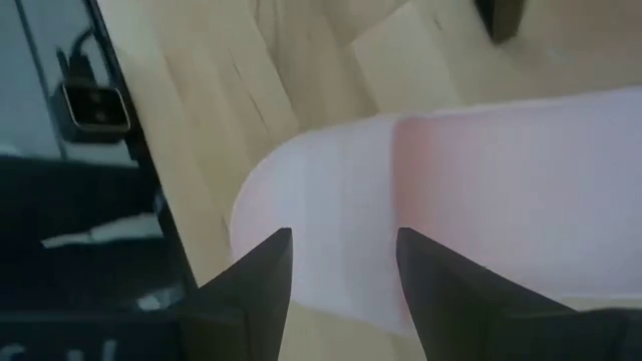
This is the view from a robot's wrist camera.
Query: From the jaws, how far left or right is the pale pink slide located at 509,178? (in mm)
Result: right by 71 mm
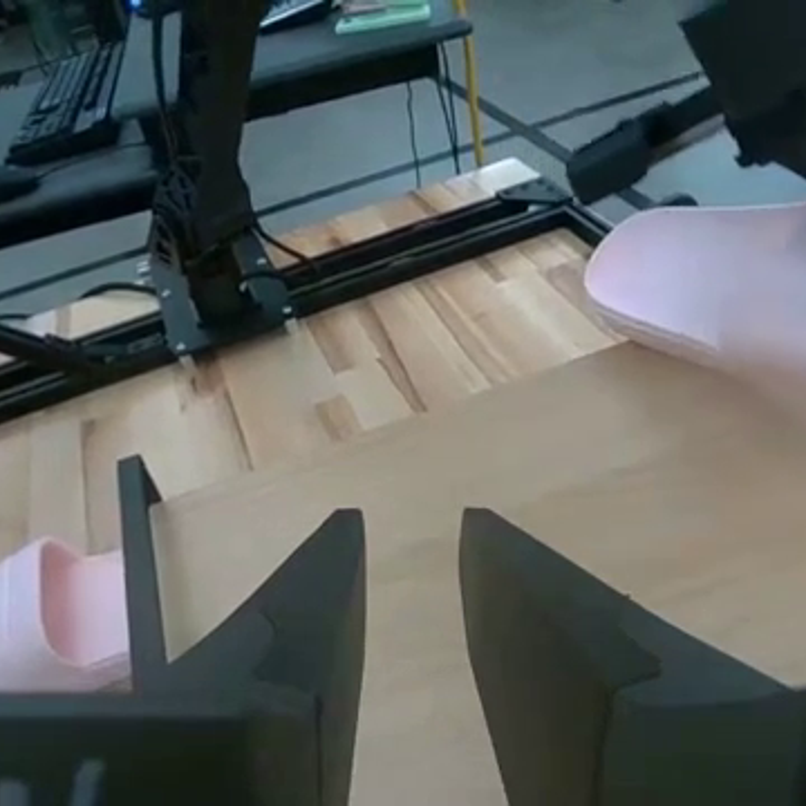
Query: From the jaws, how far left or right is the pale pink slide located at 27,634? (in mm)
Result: left by 207 mm
